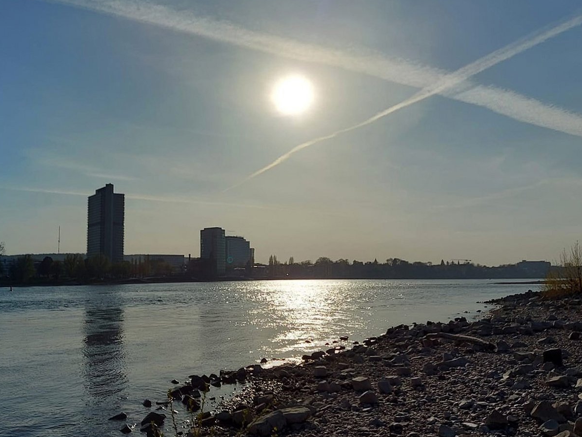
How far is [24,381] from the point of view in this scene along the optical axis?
748 inches

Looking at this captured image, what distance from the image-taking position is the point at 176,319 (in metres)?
45.0

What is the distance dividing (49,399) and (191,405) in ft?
19.9

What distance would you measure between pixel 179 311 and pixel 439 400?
150 ft

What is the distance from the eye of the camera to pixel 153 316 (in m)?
48.2

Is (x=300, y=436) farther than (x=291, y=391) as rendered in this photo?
No

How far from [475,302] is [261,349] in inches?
1754

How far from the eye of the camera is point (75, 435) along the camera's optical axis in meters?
12.7

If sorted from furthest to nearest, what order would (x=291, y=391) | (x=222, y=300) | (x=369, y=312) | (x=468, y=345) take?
(x=222, y=300)
(x=369, y=312)
(x=468, y=345)
(x=291, y=391)

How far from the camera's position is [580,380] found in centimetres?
1080

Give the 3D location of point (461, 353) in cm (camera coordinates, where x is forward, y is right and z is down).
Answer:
(1801, 590, 469)

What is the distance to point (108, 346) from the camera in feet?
90.6

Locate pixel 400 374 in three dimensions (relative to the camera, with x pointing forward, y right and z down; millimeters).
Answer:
(15341, 3237, 4599)

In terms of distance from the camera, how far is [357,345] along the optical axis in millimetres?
25607

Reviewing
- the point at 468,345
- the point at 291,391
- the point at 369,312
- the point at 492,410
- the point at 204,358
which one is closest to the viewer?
the point at 492,410

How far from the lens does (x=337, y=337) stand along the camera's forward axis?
31.0 m

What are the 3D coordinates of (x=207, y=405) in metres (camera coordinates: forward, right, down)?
(14.59, -2.34, 5.25)

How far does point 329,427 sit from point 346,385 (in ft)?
13.2

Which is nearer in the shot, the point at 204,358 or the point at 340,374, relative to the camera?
the point at 340,374

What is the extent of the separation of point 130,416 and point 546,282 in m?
42.0

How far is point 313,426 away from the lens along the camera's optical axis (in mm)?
10406

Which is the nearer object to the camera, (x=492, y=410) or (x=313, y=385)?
(x=492, y=410)

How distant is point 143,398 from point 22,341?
18.7 meters
